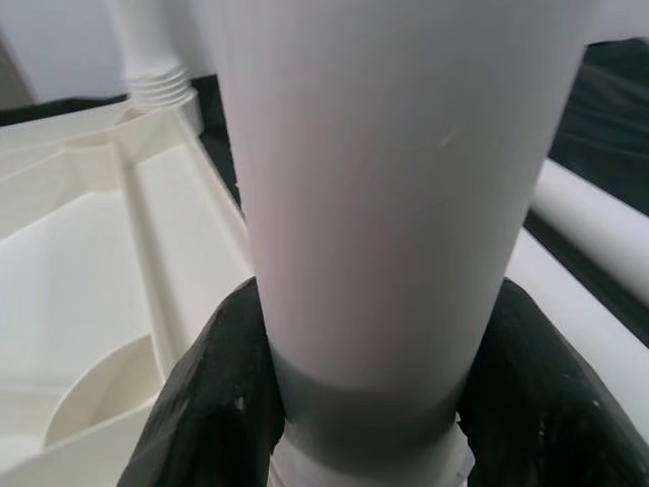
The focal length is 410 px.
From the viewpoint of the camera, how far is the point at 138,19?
32.6 centimetres

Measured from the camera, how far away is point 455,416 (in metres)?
0.07

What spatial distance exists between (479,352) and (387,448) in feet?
0.07

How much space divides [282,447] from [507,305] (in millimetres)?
48

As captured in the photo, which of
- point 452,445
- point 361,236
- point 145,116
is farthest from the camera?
point 145,116

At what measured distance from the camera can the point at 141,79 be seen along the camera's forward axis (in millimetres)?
330

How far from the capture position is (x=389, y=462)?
0.226 ft

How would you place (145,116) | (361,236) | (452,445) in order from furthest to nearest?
(145,116)
(452,445)
(361,236)

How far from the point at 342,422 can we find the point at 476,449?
22 mm

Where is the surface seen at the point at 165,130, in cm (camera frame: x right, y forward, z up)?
(-11.1, 28.4, 7.6)

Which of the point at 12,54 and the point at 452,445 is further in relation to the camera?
the point at 12,54

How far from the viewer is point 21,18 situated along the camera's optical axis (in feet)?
1.08

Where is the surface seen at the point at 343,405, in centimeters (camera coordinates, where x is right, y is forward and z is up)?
(0.3, 6.1, -2.5)

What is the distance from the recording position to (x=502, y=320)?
0.212 ft

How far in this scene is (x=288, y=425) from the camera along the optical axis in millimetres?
72

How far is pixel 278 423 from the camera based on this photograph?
69mm

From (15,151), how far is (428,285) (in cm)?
26.3

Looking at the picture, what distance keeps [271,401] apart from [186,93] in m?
0.30

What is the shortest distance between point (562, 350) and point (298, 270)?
42 mm

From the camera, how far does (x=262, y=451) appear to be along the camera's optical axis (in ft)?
0.20

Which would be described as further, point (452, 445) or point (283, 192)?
point (452, 445)

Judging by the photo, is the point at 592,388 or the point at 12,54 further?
the point at 12,54

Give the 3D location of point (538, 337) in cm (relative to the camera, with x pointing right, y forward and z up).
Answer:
(3.3, 6.1, -1.5)
